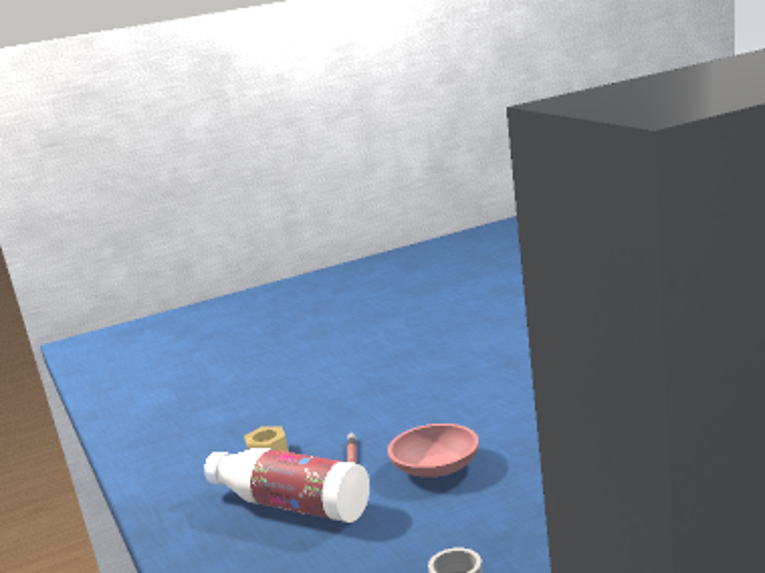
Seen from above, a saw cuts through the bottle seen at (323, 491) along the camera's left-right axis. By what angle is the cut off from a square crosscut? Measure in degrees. 56°.
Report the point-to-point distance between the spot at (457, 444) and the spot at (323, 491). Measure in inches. 6.2 in.
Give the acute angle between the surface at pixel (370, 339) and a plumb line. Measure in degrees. 90°.
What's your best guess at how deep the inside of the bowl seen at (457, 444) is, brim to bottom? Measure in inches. 0.8 in.
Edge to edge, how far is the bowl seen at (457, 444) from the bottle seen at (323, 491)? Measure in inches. 1.4 in.
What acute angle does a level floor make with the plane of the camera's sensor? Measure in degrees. 72°.
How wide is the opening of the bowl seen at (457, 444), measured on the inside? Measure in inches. 3.0 in.
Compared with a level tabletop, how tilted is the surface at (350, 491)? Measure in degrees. 89°.
